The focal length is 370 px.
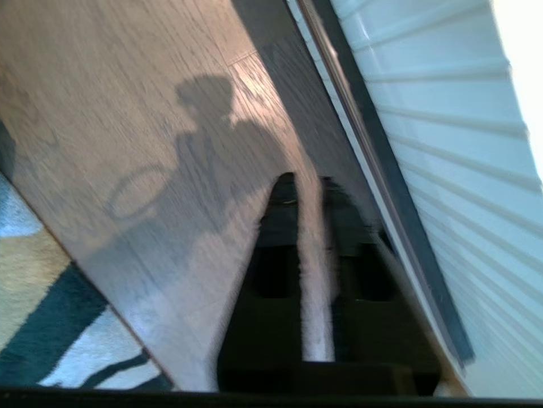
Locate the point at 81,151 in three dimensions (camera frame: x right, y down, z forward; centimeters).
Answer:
(-27.7, -7.6, 53.0)

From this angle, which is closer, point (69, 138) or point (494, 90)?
point (494, 90)

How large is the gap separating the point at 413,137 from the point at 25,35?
20.46 inches

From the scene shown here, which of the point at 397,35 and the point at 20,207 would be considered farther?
the point at 20,207

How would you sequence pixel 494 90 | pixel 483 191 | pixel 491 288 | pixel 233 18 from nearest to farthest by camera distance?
1. pixel 494 90
2. pixel 483 191
3. pixel 491 288
4. pixel 233 18

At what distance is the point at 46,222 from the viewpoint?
55.8cm

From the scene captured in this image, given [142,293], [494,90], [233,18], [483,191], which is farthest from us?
[142,293]

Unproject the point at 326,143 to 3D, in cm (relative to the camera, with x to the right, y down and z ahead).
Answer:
(8.3, -9.2, 54.7)

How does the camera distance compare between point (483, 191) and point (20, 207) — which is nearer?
point (483, 191)

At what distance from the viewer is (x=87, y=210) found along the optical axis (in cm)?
55.6

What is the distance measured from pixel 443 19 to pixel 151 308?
1.961 ft

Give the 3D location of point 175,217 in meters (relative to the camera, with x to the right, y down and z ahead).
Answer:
(-0.150, 0.021, 0.568)

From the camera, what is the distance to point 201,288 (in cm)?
60.7

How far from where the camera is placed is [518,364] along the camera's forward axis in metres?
0.245

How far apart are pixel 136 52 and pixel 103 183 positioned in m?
0.194

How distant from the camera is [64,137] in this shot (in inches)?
20.57

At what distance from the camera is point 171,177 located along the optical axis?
1.801 feet

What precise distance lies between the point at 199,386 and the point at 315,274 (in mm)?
301

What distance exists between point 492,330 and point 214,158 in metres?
0.408

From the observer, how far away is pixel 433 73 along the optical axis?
6.56 inches

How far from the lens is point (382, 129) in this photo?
10.34 inches

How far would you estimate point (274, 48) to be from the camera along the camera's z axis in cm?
50.3

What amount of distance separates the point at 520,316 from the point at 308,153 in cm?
38.0
